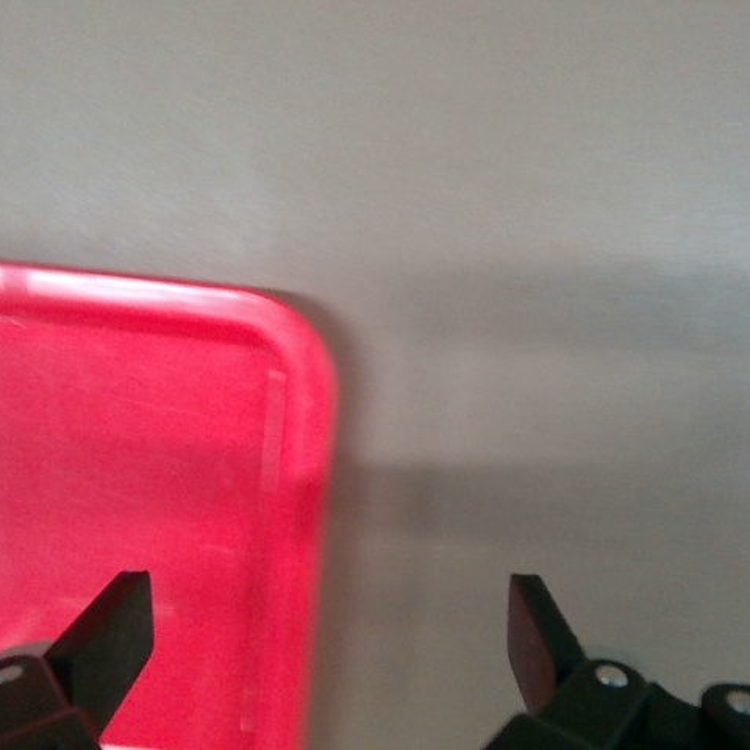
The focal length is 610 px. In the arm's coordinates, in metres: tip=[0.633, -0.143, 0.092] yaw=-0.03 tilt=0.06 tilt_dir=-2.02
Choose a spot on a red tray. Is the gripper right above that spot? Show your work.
Red tray: at (310, 469)
Spot straight below the gripper: (350, 495)
Error right in the image: about -0.013 m
Error up in the image: about 0.021 m
Image right, in the arm's axes = (cos(yaw), sin(yaw)) = (cos(-0.03), sin(-0.03)) = (1.000, -0.030)
Image up, in the arm's axes = (-sin(yaw), cos(yaw)) = (0.030, 1.000)
Move = error right * image right + error up * image up = -0.013 * (1.000, -0.030) + 0.021 * (0.030, 1.000) = (-0.012, 0.021) m
New position = tip + move = (0.633, -0.143) + (-0.012, 0.021) = (0.621, -0.122) m
Distance to move = sqrt((-0.012)^2 + 0.021^2) = 0.024 m
Lined up (within 0.02 m)? 0.024 >= 0.02, so no
